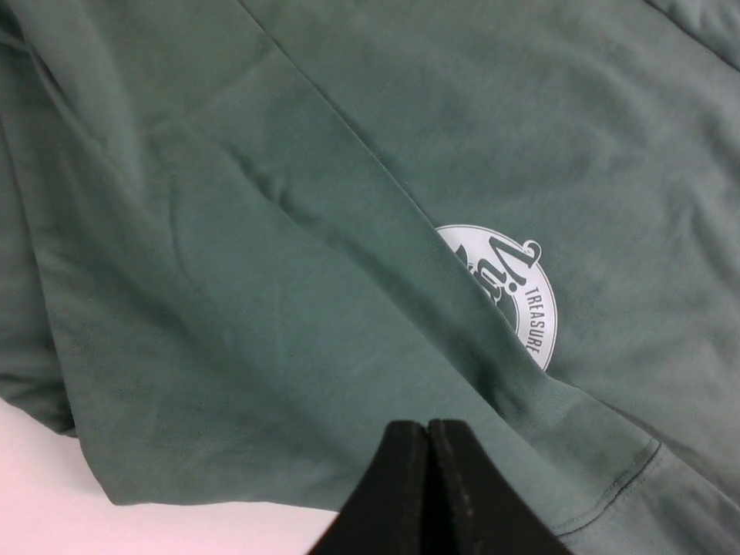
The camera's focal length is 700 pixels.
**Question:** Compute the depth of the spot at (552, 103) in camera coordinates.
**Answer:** about 30.6cm

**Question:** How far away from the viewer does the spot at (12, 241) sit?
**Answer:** about 30.3cm

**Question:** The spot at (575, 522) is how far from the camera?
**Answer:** about 24.9cm

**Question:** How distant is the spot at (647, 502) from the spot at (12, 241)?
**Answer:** about 28.3cm

